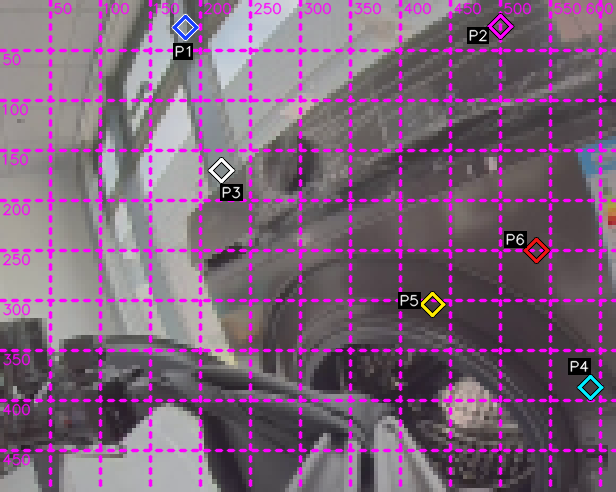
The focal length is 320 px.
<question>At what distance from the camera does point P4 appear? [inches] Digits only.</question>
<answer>6.3</answer>
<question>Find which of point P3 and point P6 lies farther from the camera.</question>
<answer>point P3</answer>
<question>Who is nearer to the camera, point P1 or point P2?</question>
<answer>point P2</answer>
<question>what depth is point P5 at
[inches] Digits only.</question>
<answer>9.7</answer>
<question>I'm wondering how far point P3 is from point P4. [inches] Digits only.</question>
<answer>58.5</answer>
